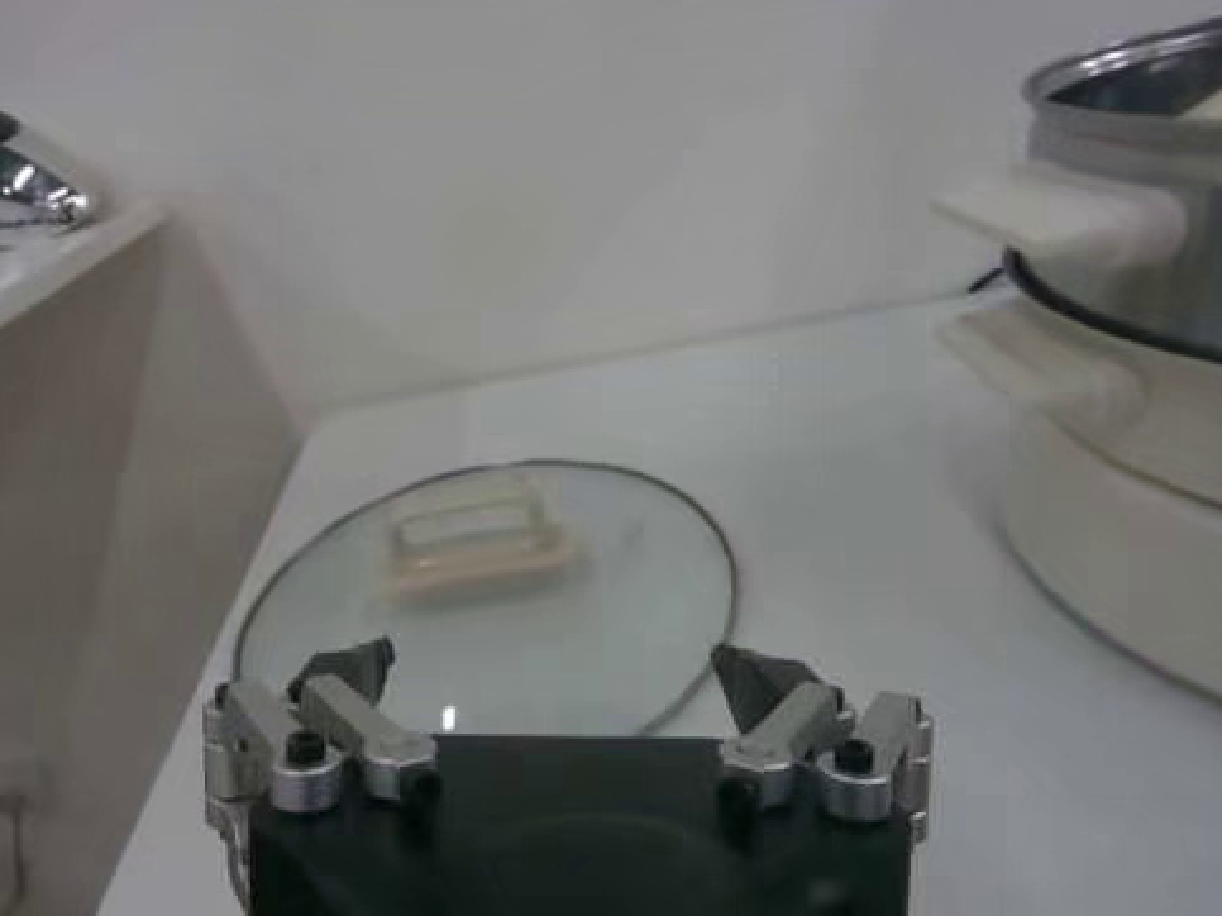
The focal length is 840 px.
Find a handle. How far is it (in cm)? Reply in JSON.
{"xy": [1063, 216], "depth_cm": 27.4}
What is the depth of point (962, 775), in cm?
32.3
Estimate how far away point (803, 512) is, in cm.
48.3
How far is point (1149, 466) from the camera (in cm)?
30.6
